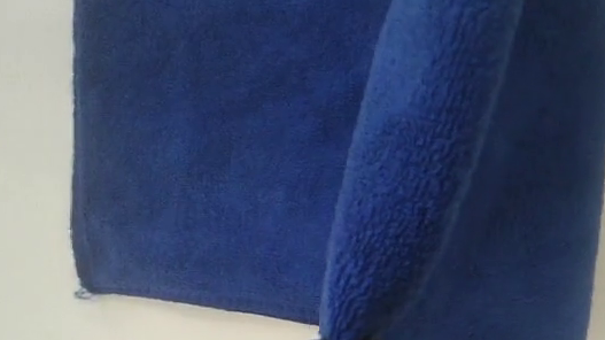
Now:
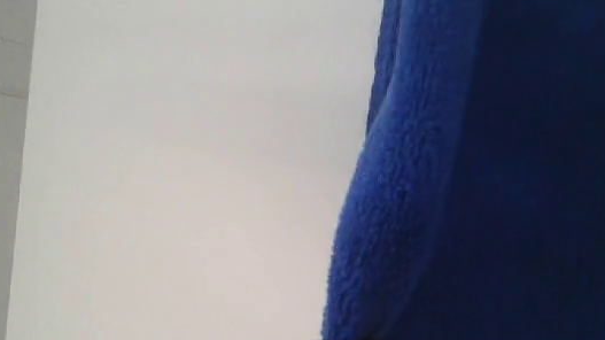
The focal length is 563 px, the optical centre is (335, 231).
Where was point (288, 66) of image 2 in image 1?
[20, 47]
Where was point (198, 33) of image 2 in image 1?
out of view
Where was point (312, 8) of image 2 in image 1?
[35, 1]
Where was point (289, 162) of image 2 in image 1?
[30, 125]
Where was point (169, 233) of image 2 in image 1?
out of view
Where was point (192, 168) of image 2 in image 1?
out of view
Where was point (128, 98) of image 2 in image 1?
out of view
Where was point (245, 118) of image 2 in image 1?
out of view
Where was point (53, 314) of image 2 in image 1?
out of view
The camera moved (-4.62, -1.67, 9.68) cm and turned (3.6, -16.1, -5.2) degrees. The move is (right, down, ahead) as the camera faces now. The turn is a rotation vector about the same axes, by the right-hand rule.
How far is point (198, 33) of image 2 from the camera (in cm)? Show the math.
Match in image 1: out of view, so can't triangulate
Depth ~ 27.3 cm
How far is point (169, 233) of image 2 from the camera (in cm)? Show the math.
Match in image 1: out of view, so can't triangulate
Depth ~ 28.2 cm
